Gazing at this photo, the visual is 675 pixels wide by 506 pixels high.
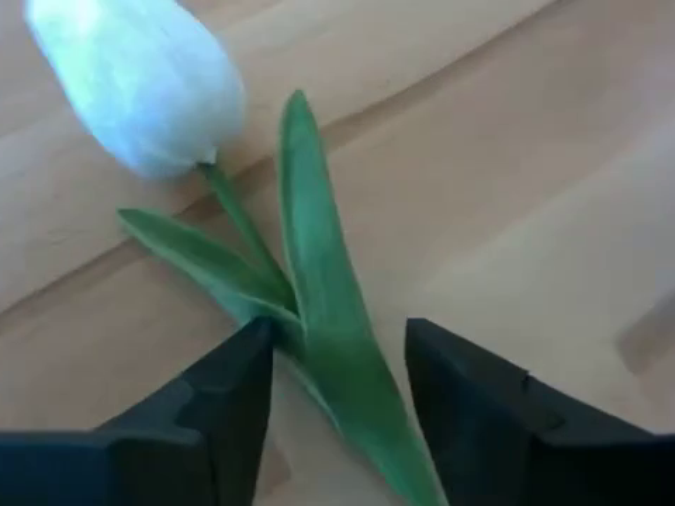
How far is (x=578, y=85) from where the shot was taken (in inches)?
5.92

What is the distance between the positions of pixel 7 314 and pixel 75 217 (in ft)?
0.093

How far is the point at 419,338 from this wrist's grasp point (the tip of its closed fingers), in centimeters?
2.1

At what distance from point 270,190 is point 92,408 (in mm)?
71

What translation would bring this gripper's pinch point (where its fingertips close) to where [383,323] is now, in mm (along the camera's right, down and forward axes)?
(11, -1, 15)

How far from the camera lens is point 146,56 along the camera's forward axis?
90 millimetres

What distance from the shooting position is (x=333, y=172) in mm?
127

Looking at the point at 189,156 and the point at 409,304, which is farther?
the point at 409,304

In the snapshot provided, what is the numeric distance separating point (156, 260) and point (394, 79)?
8.5cm

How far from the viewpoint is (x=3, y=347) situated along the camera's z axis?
102mm

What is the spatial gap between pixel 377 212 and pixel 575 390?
7.7 cm

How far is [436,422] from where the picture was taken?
0.089m

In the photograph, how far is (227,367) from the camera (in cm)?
7.6

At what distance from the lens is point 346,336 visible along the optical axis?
0.100m

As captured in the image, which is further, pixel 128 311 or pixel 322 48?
pixel 322 48

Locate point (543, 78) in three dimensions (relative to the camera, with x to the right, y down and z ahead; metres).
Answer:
(0.064, -0.055, 0.148)

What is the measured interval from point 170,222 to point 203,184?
1.4 centimetres

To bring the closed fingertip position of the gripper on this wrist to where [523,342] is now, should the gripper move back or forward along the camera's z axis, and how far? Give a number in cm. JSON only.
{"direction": "forward", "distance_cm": 2.4}

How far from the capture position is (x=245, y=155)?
12.2cm

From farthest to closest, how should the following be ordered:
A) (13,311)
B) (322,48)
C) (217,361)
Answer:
1. (322,48)
2. (13,311)
3. (217,361)

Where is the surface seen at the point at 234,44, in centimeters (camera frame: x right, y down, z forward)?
(-2.9, -5.8, 12.5)

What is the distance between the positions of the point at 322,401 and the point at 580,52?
136mm

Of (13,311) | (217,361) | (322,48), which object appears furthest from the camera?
(322,48)

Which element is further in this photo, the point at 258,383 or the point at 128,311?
the point at 128,311

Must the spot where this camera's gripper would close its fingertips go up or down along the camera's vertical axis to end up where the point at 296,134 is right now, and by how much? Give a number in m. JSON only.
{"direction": "up", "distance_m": 0.047}

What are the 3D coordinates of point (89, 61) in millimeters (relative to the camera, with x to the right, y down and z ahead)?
(-49, -38, 85)

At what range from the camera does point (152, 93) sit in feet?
0.293
